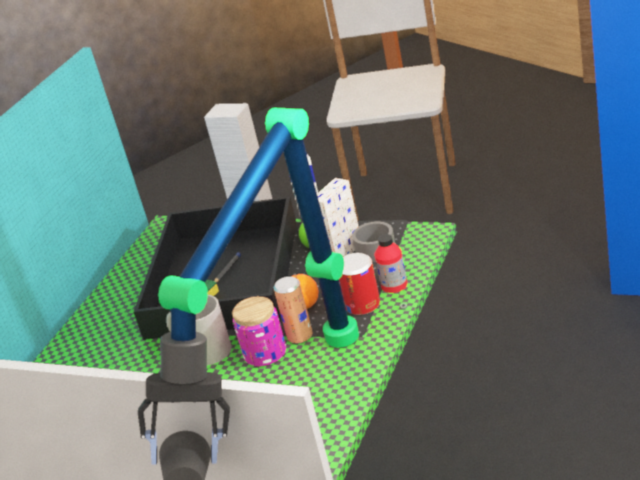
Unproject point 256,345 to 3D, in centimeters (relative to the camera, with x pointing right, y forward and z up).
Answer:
(-12.5, 217.5, -20.7)

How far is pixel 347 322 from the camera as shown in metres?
2.20

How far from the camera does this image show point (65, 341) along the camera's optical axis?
242.5 cm

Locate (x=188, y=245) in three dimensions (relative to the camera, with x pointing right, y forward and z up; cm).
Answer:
(-31.5, 266.0, -1.3)

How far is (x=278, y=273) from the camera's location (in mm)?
2372

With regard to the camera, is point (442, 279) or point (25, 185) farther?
point (442, 279)

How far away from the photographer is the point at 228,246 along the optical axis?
2.62 metres

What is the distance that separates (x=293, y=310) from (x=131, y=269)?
23.04 inches

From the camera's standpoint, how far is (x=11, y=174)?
93.10 inches

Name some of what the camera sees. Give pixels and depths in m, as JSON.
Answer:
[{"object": "cup", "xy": [184, 456], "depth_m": 1.779}, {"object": "box", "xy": [339, 215], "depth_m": 2.427}]

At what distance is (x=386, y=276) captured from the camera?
7.584 feet

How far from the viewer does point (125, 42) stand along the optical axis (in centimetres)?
495.1

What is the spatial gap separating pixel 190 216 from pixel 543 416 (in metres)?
1.30

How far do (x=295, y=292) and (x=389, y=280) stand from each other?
23.5 centimetres

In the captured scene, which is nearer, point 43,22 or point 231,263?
point 231,263

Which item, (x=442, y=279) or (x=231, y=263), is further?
(x=442, y=279)

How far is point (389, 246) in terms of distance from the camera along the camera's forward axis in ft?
7.51

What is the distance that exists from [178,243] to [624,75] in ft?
4.78
